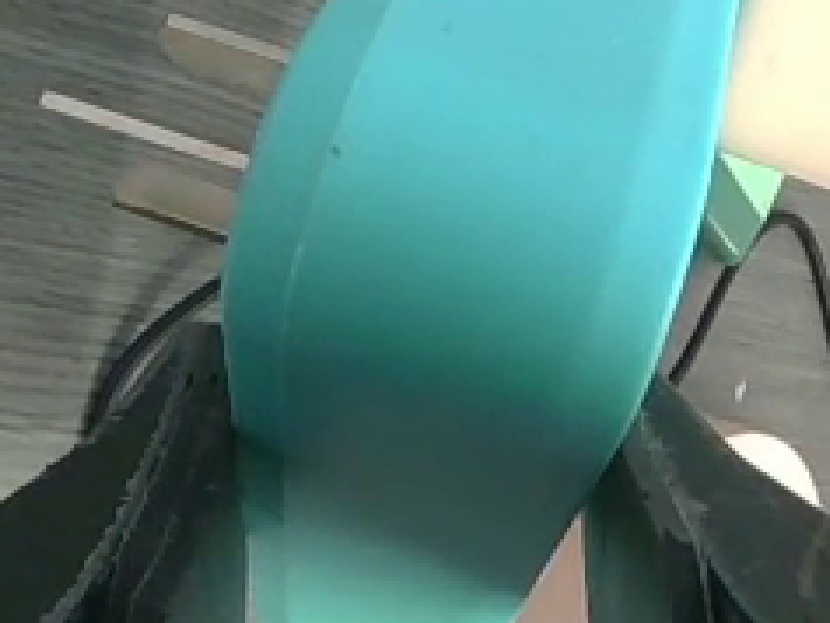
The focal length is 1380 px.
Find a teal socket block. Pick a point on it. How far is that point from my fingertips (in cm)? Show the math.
Where the fingertips would meet: pixel (417, 368), depth ~ 14.9 cm
Teal socket block: pixel (488, 141), depth ~ 9.3 cm
Ahead = object depth - fingertip depth = 9.3 - 14.9 = -5.6 cm
Right of the fingertips ~ 0.6 cm
Down from the fingertips ~ -2.2 cm
Straight-line distance = sqrt(ahead**2 + right**2 + down**2) = sqrt((-5.6)**2 + 0.6**2 + (-2.2)**2) = 6.0 cm
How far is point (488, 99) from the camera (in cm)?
9.5
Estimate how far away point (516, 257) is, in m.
0.093
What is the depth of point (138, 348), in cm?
24.0
